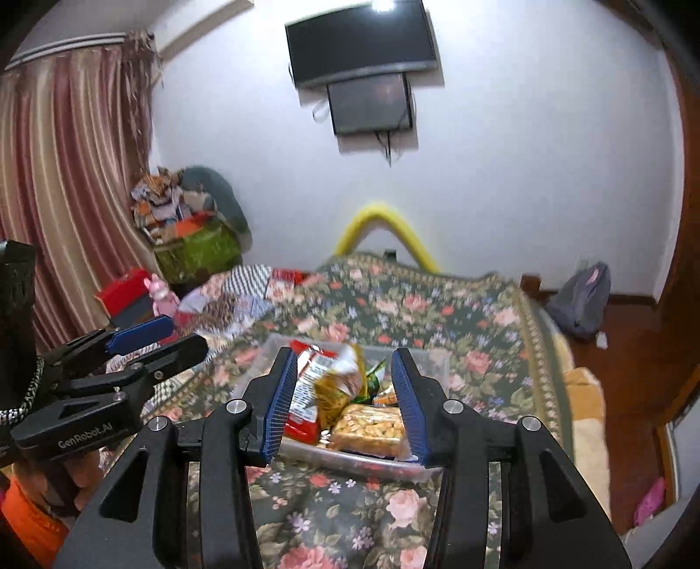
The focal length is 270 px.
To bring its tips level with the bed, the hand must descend 0.226 metres.
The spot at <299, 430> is 0.076 metres above the bed.
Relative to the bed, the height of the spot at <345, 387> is 0.103 metres.
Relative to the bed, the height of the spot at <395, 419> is 0.088 metres.
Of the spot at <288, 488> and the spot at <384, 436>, the spot at <288, 488> is lower.
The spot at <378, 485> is 0.000 metres above the bed.
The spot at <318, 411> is 0.086 metres above the bed.
